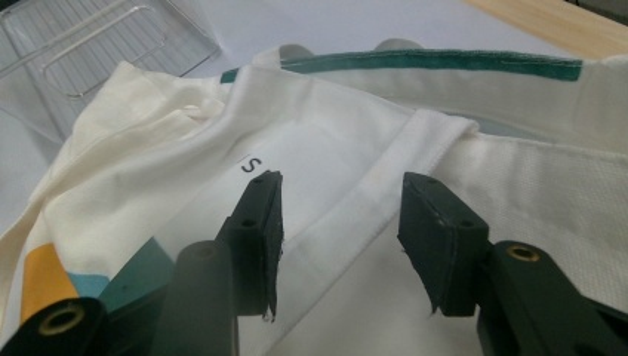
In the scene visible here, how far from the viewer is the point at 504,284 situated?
6.0cm

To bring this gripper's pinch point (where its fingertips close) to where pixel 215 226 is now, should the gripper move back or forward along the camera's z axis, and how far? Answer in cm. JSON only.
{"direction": "forward", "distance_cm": 2.6}

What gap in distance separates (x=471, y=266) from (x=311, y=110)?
0.120m

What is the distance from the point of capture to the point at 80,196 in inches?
6.47

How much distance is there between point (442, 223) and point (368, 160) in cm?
7.8

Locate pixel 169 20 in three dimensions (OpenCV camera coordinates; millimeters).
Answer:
(-142, -156, 316)

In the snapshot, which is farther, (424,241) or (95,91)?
(95,91)

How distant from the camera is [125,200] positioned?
16.6 centimetres

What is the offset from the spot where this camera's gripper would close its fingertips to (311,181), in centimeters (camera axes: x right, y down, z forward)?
(-1.0, -0.5, 3.8)

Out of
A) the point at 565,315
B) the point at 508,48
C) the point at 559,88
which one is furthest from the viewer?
the point at 508,48

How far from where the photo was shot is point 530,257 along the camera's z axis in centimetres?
6.5

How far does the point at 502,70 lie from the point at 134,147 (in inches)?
7.50

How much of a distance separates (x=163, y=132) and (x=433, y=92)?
0.494ft

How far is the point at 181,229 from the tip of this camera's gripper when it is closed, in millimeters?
76

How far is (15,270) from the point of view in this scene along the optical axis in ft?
0.618

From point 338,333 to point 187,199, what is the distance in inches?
4.18

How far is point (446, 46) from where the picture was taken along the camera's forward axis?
0.826ft

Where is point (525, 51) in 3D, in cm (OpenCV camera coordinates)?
(15.8, -9.4, 23.9)

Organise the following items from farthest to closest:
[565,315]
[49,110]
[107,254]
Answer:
[49,110], [107,254], [565,315]

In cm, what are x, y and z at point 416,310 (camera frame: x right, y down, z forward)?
(5.3, 6.8, 16.4)

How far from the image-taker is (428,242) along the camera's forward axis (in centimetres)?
7.9

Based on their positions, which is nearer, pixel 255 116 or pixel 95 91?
pixel 255 116

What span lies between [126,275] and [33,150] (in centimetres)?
21.9

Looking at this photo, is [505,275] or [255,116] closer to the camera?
[505,275]

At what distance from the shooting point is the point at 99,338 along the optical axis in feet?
0.172

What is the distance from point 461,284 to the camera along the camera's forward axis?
7.1cm

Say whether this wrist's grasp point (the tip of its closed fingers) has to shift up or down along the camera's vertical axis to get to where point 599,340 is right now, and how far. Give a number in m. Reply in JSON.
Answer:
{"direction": "down", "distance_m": 0.017}
